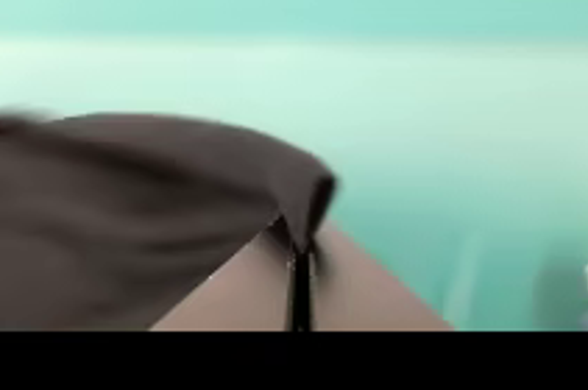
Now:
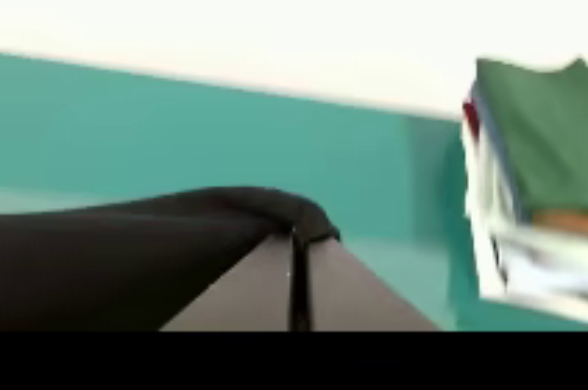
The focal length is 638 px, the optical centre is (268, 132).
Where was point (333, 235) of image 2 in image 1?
on the gripper
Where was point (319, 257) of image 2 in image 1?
on the gripper
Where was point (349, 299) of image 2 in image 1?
on the gripper
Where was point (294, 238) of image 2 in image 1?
on the gripper
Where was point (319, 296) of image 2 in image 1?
on the gripper
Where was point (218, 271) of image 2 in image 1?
on the gripper
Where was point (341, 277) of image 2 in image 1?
on the gripper
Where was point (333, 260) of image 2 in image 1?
on the gripper
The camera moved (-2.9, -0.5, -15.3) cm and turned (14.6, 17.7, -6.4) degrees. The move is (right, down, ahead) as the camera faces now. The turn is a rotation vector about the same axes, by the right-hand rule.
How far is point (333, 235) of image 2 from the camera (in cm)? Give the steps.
In image 1: it moves with the camera, so can't triangulate
Depth ≈ 14.8 cm
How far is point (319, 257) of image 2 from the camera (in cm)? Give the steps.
In image 1: it moves with the camera, so can't triangulate
Depth ≈ 13.3 cm
